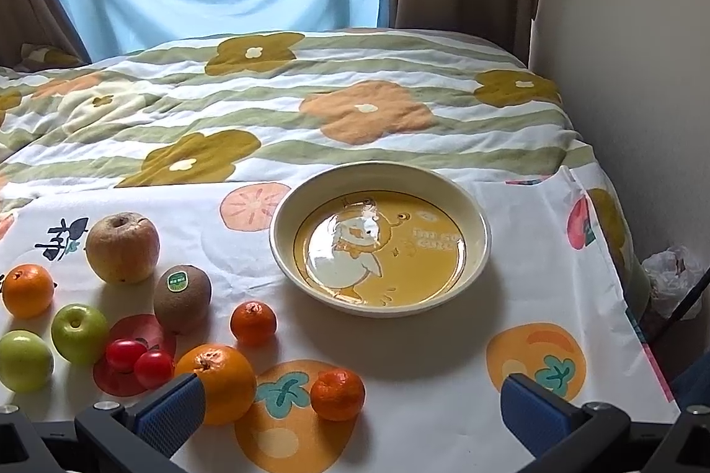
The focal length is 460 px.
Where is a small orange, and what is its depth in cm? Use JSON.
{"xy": [227, 375], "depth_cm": 30.3}
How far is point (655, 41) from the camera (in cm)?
75.7
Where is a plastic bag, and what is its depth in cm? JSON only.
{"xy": [675, 269], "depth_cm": 76.0}
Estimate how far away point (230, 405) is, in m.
0.302
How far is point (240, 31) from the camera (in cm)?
153.9
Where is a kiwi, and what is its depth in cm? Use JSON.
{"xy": [182, 294], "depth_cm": 36.4}
